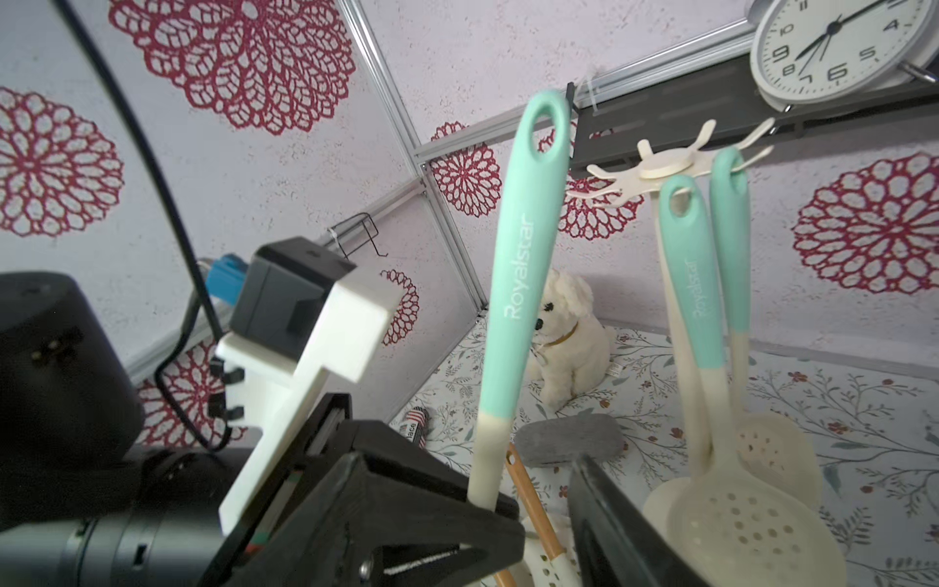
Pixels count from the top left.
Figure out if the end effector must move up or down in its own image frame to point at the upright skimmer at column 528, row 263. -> up
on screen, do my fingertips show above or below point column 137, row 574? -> above
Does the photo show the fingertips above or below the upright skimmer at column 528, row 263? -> below
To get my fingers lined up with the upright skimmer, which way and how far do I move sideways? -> right by 0.7 inches
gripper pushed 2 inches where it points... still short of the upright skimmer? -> nope
